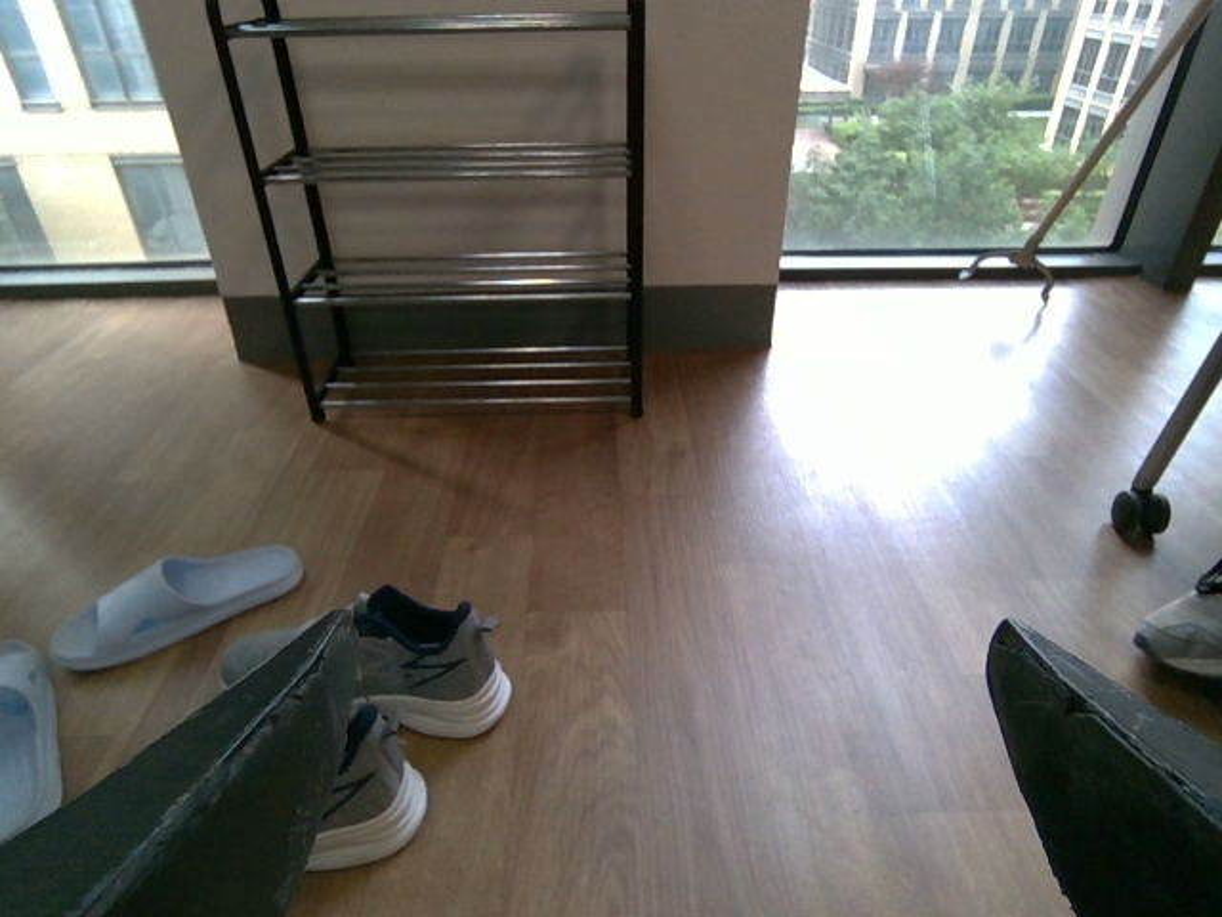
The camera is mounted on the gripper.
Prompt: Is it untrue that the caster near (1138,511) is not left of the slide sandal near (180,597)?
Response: no

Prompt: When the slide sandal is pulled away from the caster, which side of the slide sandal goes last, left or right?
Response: right

